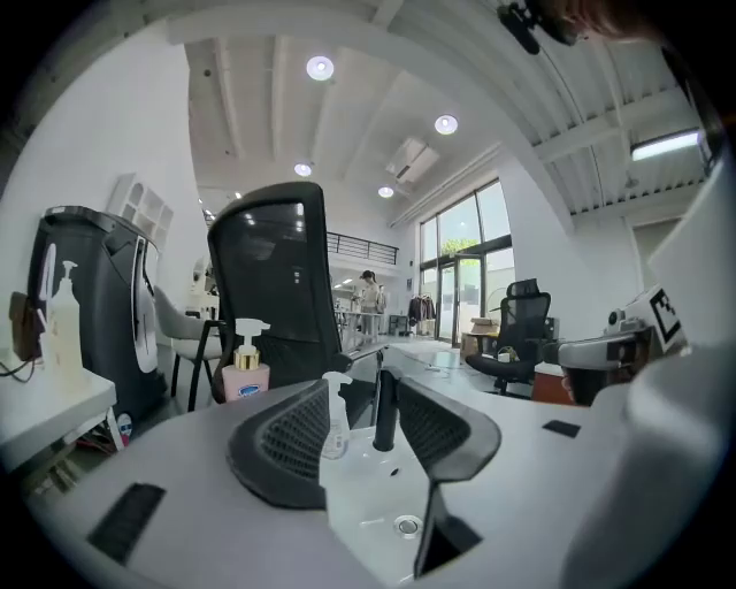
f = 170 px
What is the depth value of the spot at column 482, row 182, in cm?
361.6cm
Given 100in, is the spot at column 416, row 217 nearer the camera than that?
No
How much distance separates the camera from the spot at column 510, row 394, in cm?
105.3cm
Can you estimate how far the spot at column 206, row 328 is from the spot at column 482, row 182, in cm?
588.8cm
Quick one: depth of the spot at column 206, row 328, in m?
0.713m
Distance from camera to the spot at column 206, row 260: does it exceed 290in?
No
